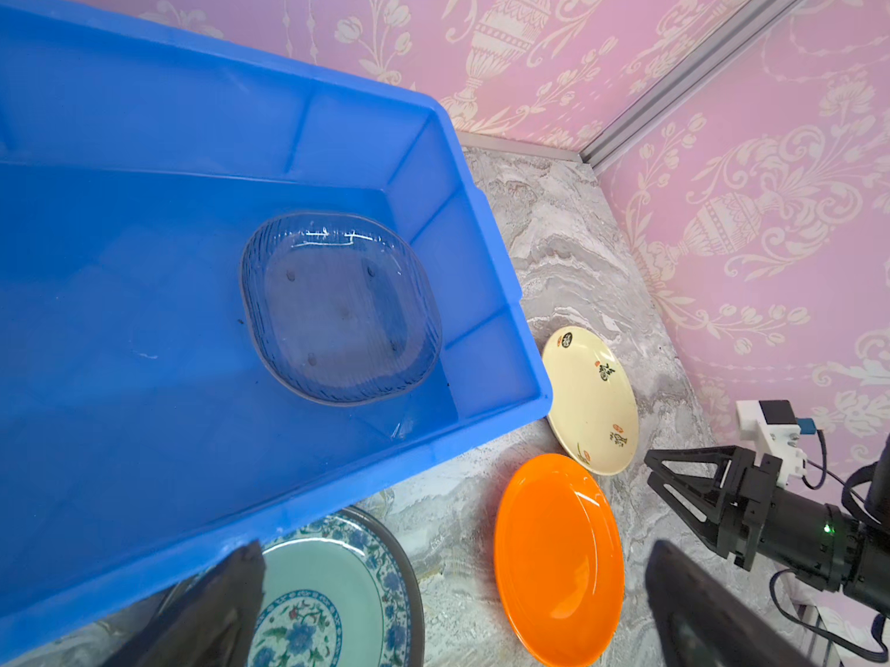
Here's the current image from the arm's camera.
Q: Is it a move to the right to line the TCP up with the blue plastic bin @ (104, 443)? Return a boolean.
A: False
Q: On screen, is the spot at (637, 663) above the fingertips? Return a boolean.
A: False.
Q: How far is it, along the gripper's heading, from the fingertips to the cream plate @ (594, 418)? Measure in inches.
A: Roughly 11.5 inches.
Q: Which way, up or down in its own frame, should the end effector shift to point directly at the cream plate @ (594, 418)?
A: To aim directly at the cream plate @ (594, 418), the end effector must shift, in its own frame, down.
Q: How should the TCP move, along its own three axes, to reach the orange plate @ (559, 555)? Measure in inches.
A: You'd move 3.6 inches to the right, 9.0 inches down and 6.5 inches forward.
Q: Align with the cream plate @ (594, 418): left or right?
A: Looks like right.
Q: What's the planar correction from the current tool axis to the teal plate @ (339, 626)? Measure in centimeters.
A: Aligning the claw with the teal plate @ (339, 626) in the end effector's frame takes 6.9 centimeters to the left and 16.5 centimeters down.
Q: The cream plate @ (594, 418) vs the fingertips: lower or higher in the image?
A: In the image, the cream plate @ (594, 418) appears higher than the fingertips.
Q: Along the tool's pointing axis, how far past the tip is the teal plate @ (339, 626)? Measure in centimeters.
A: Roughly 7.7 centimeters ahead of the tips.
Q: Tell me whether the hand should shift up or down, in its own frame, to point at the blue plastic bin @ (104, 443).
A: You'd move down.
